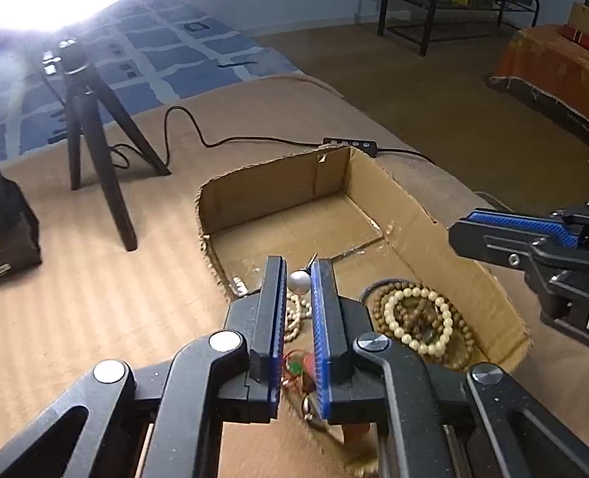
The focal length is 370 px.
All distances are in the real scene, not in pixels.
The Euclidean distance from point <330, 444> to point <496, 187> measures 37 inches.
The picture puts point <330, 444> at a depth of 9 inches.
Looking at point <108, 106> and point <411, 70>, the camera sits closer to point <108, 106>.
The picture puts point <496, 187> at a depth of 37 inches.
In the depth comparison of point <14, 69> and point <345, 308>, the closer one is point <345, 308>.
